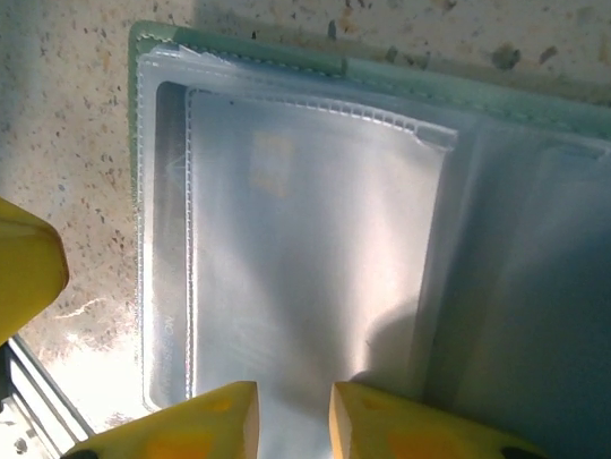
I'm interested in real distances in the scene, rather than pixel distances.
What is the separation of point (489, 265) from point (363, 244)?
21 millimetres

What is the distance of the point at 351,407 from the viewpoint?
0.076 meters

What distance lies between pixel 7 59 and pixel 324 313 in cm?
16.5

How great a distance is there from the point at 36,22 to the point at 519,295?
16.7 cm

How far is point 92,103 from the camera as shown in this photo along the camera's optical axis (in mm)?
136

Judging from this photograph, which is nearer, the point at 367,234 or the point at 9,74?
the point at 367,234

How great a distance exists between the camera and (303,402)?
9.8 cm

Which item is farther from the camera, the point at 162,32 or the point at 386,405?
the point at 162,32

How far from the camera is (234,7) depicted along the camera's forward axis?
3.67 inches

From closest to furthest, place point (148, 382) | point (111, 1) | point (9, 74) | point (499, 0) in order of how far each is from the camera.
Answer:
point (499, 0), point (111, 1), point (148, 382), point (9, 74)

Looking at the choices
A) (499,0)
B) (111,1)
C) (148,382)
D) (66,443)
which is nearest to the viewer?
(499,0)

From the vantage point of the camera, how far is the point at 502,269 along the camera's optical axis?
0.066 metres

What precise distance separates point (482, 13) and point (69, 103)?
13.2cm

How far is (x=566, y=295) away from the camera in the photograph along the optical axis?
62 mm

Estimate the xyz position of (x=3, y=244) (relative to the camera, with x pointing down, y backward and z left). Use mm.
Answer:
(3, -81, 57)

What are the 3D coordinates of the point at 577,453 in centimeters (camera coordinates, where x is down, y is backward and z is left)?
(3.4, -6.7, -4.1)

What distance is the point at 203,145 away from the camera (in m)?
0.098

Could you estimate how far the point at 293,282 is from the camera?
0.091 metres

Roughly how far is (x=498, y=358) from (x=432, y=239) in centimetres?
2.1

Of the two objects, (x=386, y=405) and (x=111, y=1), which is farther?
(x=111, y=1)

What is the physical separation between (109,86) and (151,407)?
10.5 cm

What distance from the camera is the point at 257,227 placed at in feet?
0.306

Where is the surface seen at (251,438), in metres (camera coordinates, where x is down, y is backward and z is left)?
(0.038, -0.080, 0.010)
